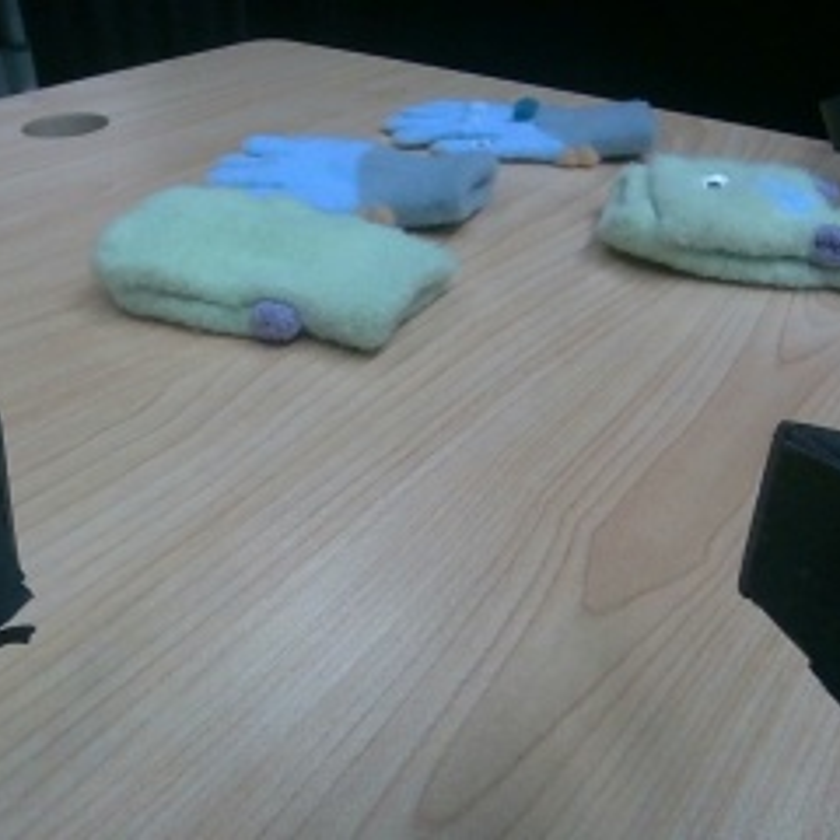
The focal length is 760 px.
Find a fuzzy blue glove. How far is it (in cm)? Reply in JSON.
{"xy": [418, 190], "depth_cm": 30.6}
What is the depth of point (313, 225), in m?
0.266
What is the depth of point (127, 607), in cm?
16.1
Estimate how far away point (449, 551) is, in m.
0.173
